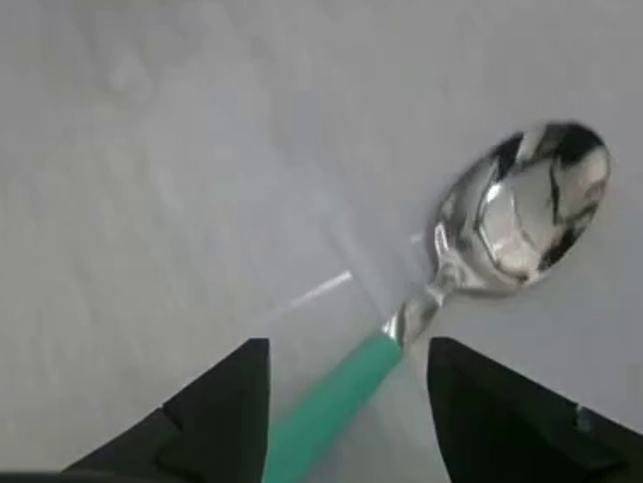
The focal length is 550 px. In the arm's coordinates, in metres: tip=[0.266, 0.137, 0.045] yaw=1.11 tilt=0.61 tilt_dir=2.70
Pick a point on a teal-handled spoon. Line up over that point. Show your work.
Teal-handled spoon: pixel (502, 236)
Where the gripper would land: (335, 371)
Error right in the image ~ 0.055 m
Error up in the image ~ 0.043 m
Image right, in the arm's axes = (cos(yaw), sin(yaw)) = (cos(1.11), sin(1.11)) = (0.445, 0.896)
Image up, in the arm's axes = (-sin(yaw), cos(yaw)) = (-0.896, 0.445)
Move = error right * image right + error up * image up = 0.055 * (0.445, 0.896) + 0.043 * (-0.896, 0.445) = (-0.014, 0.068) m
Target = tip + move = (0.266, 0.137) + (-0.014, 0.068) = (0.252, 0.205) m
Length of the move = sqrt((-0.014)**2 + 0.068**2) = 0.069 m
Lined up before moving (within 0.02 m)? 0.069 >= 0.02, so no
